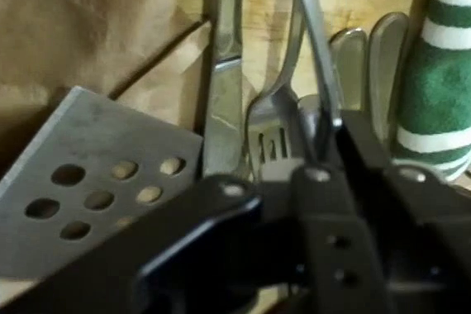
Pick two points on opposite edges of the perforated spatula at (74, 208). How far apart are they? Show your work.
Real size ≈ 8.9 cm
Edge pixels: (20, 280), (147, 114)
Size in pixels = √((147 − 20)² + (280 − 114)²) = 209 px
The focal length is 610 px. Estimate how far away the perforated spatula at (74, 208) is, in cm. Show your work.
Distance from the camera = focal length × real size ÷ size in pixels = 610 × 8.9 ÷ 209 = 26.0 cm
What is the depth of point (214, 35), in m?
0.25
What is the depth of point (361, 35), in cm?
29.2
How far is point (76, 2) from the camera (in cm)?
20.8
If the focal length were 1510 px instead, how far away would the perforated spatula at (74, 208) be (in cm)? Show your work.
Distance from the camera = focal length × real size ÷ size in pixels = 1510 × 8.9 ÷ 209 = 64.3 cm
